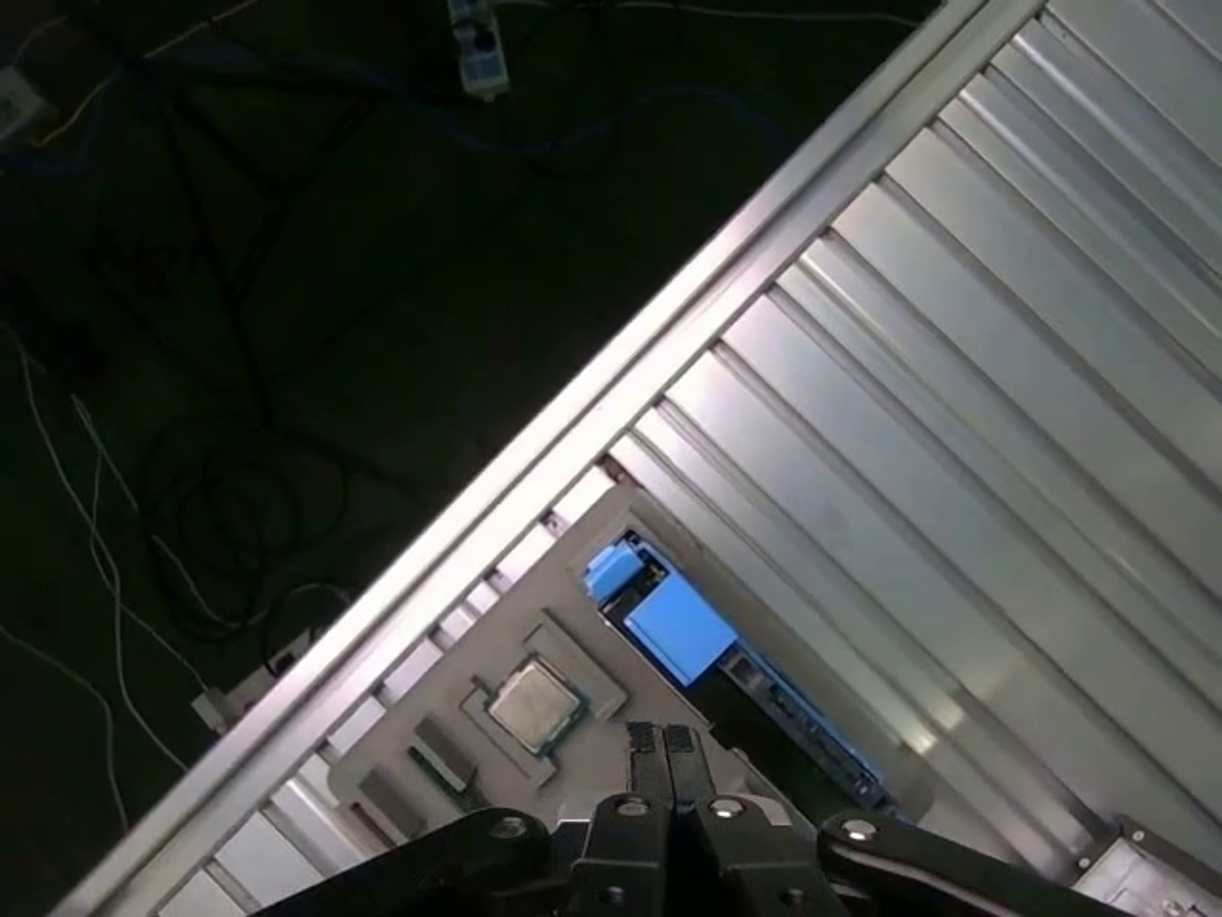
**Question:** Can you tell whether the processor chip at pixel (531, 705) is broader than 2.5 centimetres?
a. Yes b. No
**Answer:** a. Yes

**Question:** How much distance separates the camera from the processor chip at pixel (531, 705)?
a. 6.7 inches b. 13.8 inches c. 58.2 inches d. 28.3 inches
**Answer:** b. 13.8 inches

